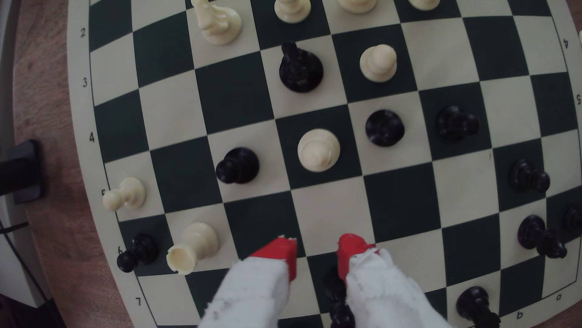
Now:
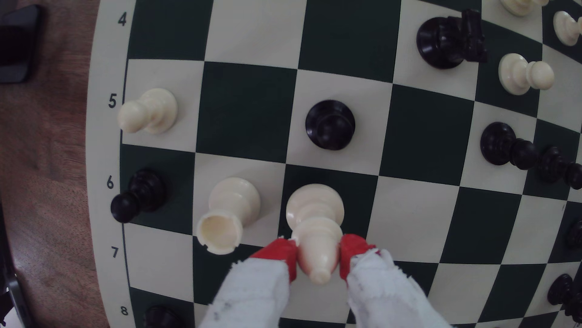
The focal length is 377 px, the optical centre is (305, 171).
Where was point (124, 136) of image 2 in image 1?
[119, 216]
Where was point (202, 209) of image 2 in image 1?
hidden
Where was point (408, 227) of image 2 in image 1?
[332, 222]
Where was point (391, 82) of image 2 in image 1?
[273, 118]
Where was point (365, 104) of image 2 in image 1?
[260, 141]
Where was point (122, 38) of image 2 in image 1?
[95, 150]
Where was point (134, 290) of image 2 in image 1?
[160, 326]
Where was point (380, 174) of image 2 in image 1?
[291, 188]
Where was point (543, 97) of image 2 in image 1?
[418, 69]
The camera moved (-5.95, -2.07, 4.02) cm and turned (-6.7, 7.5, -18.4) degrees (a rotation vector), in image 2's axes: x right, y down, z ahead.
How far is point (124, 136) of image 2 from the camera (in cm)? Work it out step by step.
In image 1: (119, 216)
Lens distortion: too large to triangulate
Depth by eye ≈ 14.4 cm
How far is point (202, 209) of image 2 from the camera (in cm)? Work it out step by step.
In image 1: hidden, so can't triangulate
Depth by eye ≈ 15.1 cm
